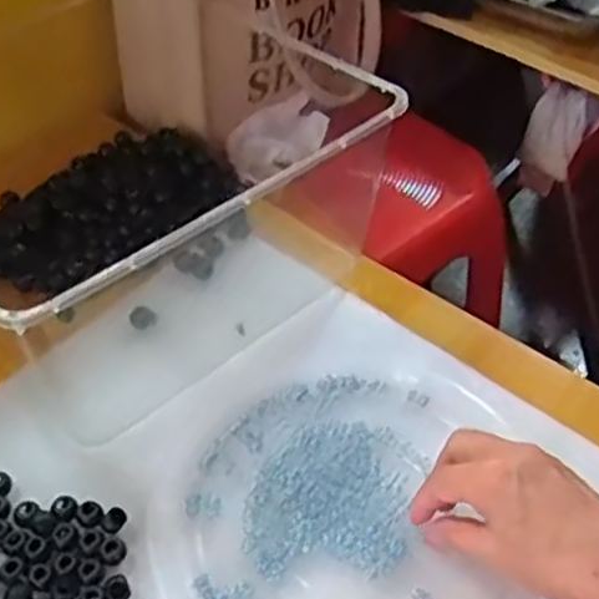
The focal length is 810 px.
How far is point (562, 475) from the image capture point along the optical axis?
1.466ft

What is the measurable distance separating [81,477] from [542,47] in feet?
2.078

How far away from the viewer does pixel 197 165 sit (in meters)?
0.761

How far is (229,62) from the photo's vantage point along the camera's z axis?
771mm

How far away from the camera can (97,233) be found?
0.695 meters

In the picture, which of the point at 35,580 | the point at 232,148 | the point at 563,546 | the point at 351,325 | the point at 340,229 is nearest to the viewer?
the point at 563,546

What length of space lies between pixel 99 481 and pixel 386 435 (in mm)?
196

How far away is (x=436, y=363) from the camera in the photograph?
0.599 meters

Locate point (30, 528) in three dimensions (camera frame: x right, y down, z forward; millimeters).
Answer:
(-168, 144, 511)

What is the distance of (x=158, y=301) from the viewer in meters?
0.654

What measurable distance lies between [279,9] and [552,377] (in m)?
0.412

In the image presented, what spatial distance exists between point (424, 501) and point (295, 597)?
3.87 inches

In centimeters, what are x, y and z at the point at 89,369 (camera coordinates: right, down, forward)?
(-15.5, 5.2, 60.6)

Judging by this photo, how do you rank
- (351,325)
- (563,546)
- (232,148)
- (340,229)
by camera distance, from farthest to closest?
(232,148) > (340,229) > (351,325) > (563,546)

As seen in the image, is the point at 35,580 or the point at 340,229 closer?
the point at 35,580

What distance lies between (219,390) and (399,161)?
0.407m

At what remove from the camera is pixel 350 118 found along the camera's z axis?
858 mm

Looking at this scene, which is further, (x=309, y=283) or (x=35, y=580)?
(x=309, y=283)

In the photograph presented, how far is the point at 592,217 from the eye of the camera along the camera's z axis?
47.11 inches

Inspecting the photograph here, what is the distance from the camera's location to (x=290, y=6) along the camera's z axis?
0.772 metres

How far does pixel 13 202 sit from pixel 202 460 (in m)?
0.320

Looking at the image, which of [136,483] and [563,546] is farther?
[136,483]

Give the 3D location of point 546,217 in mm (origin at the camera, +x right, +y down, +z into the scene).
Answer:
(415, -138, 1350)
